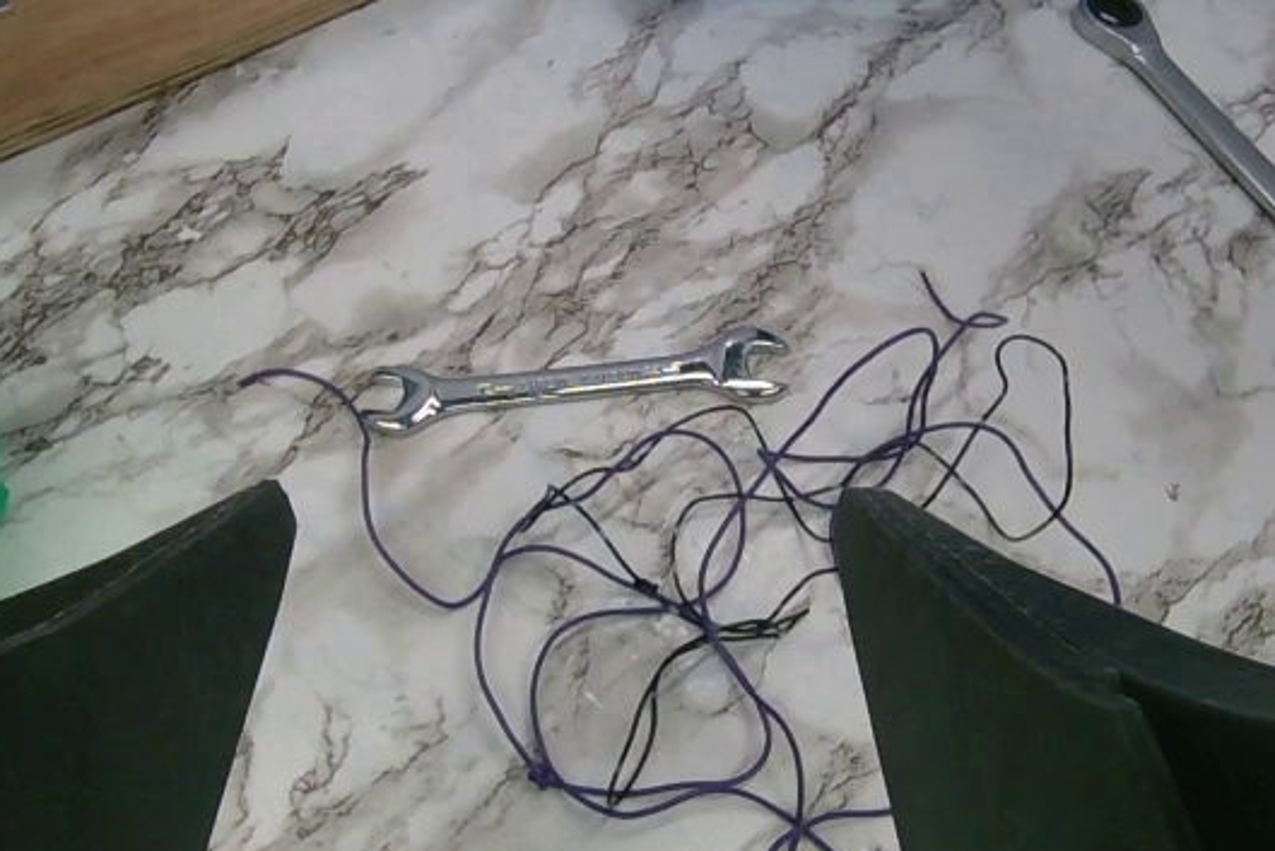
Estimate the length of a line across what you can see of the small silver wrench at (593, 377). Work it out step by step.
Actual span ≈ 12.1 cm
Edges: (404, 394), (749, 363)
Span in pixels = √((749 - 404)² + (394 - 363)²) = 346 px
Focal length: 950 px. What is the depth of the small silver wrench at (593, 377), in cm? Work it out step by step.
Depth = focal length · actual span / span in pixels = 950 · 12.1 / 346 = 33.2 cm
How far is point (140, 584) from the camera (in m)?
0.104
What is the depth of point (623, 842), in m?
0.263
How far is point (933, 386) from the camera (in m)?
0.343
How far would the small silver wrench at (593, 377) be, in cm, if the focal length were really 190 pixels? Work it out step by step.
Depth = focal length · actual span / span in pixels = 190 · 12.1 / 346 = 6.6 cm
